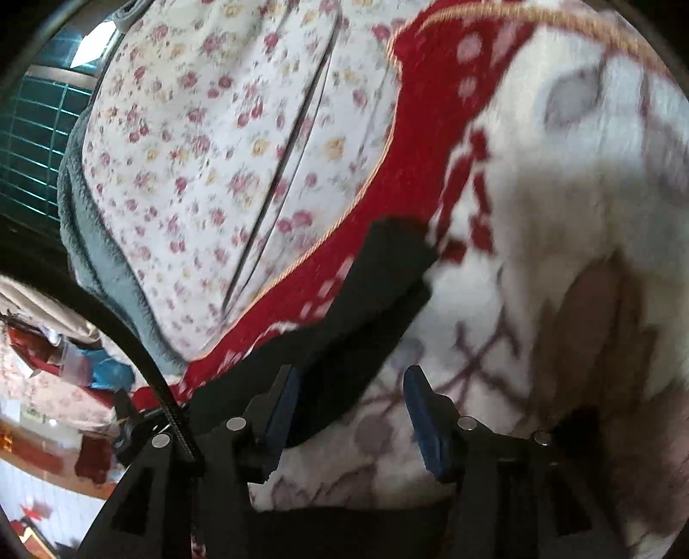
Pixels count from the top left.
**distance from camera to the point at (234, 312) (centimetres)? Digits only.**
43.3

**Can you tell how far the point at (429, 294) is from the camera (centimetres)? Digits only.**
17.5

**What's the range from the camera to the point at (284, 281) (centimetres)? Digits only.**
35.4

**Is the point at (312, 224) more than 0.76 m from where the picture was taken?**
no

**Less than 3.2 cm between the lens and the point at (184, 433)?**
no

